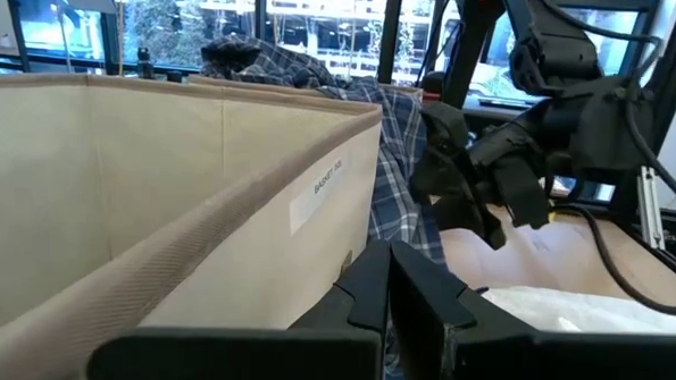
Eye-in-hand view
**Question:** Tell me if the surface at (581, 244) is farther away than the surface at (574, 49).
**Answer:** Yes.

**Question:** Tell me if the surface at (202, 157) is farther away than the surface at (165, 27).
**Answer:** No.

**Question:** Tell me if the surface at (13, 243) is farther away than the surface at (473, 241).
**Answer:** No.

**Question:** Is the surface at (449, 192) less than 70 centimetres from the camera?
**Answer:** Yes.

